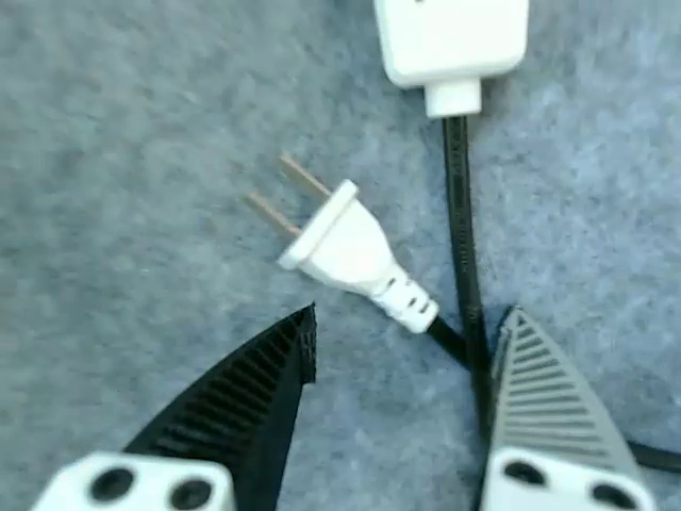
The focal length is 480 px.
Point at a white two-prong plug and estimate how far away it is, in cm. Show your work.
Location: (342, 249)
Opposite edges: (327, 284), (365, 208)
Size in the image = sqrt((365 - 327)**2 + (284 - 208)**2) = 85 px
True size ~ 2.1 cm
Distance = focal length * true size / size in the image = 480 * 2.1 / 85 = 11.9 cm
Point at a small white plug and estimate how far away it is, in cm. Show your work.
Location: (441, 45)
Opposite edges: (383, 59), (520, 59)
Size in the image = 520 - 383 = 137 px
True size ~ 3.0 cm
Distance = focal length * true size / size in the image = 480 * 3.0 / 137 = 10.5 cm
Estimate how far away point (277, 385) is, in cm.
10.1
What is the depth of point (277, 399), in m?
0.099
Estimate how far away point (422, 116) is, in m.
0.121
